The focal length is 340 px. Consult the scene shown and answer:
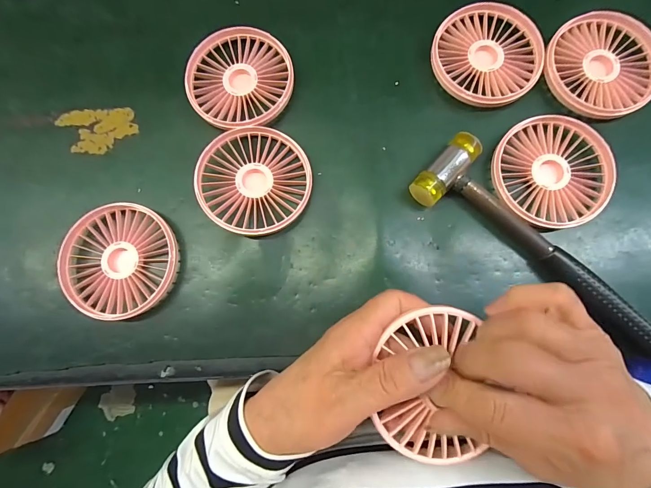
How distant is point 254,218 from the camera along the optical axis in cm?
26.7

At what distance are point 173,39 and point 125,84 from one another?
59 millimetres

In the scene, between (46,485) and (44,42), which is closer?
(44,42)

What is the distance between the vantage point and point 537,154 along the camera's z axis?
0.890 ft

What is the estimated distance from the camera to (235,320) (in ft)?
0.870

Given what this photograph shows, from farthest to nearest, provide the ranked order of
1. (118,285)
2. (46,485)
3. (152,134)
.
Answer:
(46,485), (152,134), (118,285)

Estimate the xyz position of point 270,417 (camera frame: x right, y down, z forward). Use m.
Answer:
(-0.029, 0.094, 0.185)

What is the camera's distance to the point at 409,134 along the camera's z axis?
0.283m

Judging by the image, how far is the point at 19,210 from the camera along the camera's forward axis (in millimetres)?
284

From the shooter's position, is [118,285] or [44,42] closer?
[118,285]

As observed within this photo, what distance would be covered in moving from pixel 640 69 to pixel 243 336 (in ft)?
1.267

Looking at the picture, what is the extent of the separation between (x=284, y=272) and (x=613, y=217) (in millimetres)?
262

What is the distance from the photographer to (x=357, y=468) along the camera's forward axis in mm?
216

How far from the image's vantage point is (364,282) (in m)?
0.267

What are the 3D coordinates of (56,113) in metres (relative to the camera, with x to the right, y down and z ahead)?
(-0.236, -0.115, 0.301)

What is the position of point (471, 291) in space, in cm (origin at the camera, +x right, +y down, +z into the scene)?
(11.2, 3.6, 26.2)

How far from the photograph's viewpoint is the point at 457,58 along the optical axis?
288 millimetres

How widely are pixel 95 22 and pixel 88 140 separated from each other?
114 mm

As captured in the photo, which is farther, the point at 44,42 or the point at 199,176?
the point at 44,42

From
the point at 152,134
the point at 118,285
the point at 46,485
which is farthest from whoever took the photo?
the point at 46,485

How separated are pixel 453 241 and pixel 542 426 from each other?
0.142 meters

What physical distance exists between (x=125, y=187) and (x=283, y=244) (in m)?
0.143

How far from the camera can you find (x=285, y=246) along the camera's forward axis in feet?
0.902
